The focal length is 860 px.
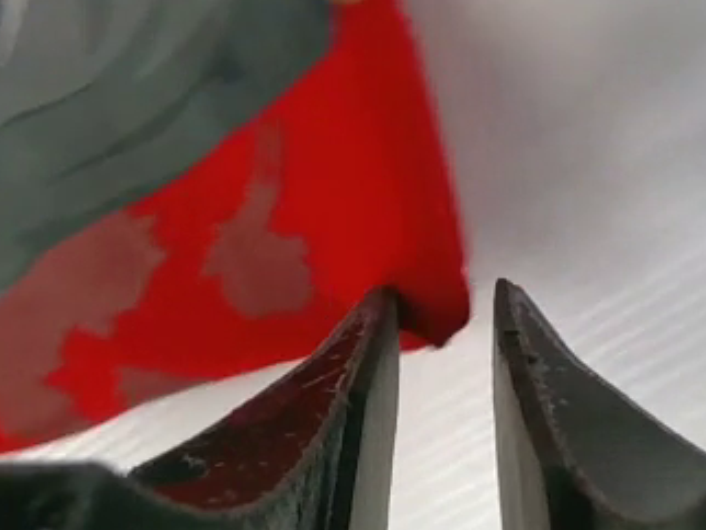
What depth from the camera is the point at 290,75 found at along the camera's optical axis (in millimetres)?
144

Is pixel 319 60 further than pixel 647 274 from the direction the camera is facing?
No

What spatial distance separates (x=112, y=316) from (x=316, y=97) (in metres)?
0.06

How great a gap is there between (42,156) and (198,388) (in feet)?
0.17

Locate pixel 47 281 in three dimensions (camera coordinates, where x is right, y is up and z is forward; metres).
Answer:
(-0.055, -0.003, 0.166)

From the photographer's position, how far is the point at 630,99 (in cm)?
16.0

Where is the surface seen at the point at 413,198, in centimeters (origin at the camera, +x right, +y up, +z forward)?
(1.1, 1.2, 15.2)

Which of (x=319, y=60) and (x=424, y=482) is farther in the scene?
(x=424, y=482)

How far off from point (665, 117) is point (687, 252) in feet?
0.10

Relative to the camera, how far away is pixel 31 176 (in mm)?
156

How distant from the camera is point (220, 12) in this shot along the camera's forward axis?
0.454 feet

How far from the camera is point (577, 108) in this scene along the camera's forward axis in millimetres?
162

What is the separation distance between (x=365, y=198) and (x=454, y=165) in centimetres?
2.8

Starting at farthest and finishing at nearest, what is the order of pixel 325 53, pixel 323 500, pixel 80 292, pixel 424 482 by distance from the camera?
pixel 424 482
pixel 80 292
pixel 325 53
pixel 323 500

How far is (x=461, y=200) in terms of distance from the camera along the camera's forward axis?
174 mm

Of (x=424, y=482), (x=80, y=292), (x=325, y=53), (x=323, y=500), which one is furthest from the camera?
(x=424, y=482)

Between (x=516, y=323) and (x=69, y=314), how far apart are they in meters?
0.09

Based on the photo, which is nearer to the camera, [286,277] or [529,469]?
[529,469]

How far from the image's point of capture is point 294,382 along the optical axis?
10.2 centimetres

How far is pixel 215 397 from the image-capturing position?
0.583 ft

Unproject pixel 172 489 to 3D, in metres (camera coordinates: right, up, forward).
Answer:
(-0.014, -0.017, 0.071)

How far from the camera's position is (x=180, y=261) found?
16.2 centimetres
